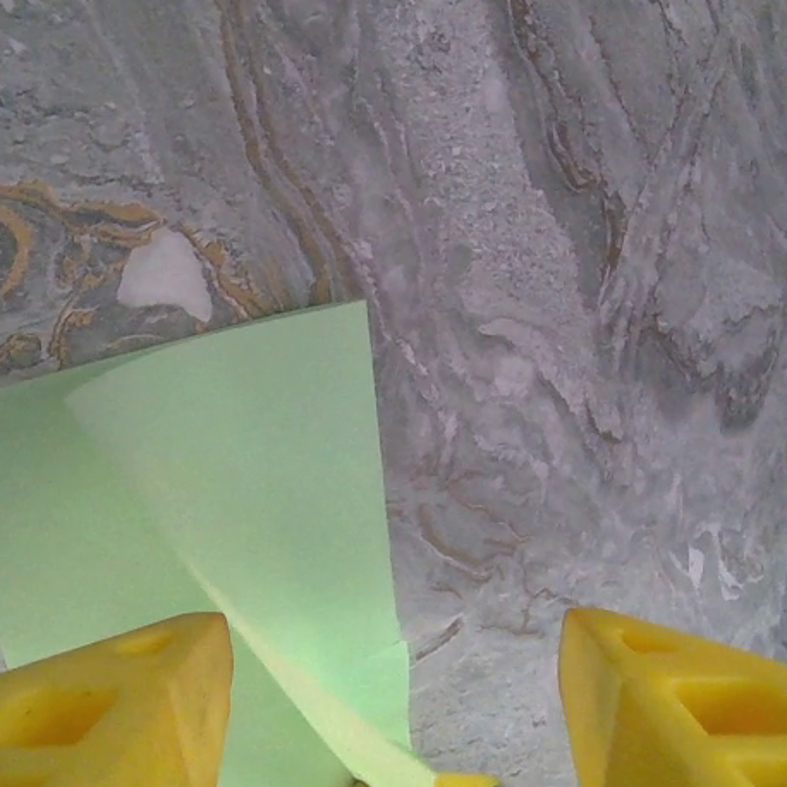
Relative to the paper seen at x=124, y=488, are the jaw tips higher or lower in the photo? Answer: Lower.
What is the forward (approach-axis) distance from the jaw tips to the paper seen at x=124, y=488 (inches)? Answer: 1.9in.
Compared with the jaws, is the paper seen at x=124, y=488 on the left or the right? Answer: Left.
